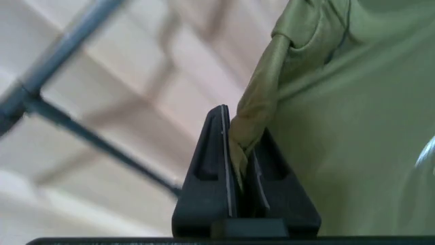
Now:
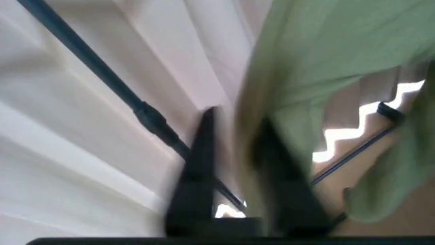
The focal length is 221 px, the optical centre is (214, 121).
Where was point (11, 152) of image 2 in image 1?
[73, 228]
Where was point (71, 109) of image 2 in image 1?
[116, 188]
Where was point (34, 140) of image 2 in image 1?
[90, 217]
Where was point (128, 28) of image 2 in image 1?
[155, 115]
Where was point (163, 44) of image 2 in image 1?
[184, 120]
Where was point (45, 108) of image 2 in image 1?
[97, 191]
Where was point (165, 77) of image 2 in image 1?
[189, 145]
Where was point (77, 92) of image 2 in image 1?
[120, 173]
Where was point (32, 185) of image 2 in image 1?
out of view
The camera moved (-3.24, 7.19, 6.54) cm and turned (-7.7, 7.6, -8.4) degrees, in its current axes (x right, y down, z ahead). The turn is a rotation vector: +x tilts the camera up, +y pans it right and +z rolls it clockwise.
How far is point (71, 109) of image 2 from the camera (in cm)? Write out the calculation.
Match in image 1: (116, 188)
Lens distortion: small
Corrected for the turn = (116, 188) rotated by (7.7, -7.6, 8.4) degrees = (75, 143)
Disparity in y = 143 − 109 = 34 px
Pixels from centre = 143 − 121 = 22 px
Depth = (focal length × move down − pixels from centre × move ahead) / disparity = (221 × 7.19 − 22 × 6.54) / 34 = (1588.99 − 143.88) / 34 = 1445.11 / 34 = 42.5 cm
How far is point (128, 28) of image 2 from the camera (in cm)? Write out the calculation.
Match in image 1: (155, 115)
Lens distortion: small
Corrected for the turn = (155, 115) rotated by (7.7, -7.6, 8.4) degrees = (125, 73)
Disparity in y = 73 − 28 = 45 px
Pixels from centre = 73 − 121 = -48 px
Depth = (focal length × move down − pixels from centre × move ahead) / disparity = (221 × 7.19 − (-48) × 6.54) / 45 = (1588.99 − (-313.92)) / 45 = 1902.91 / 45 = 42.3 cm
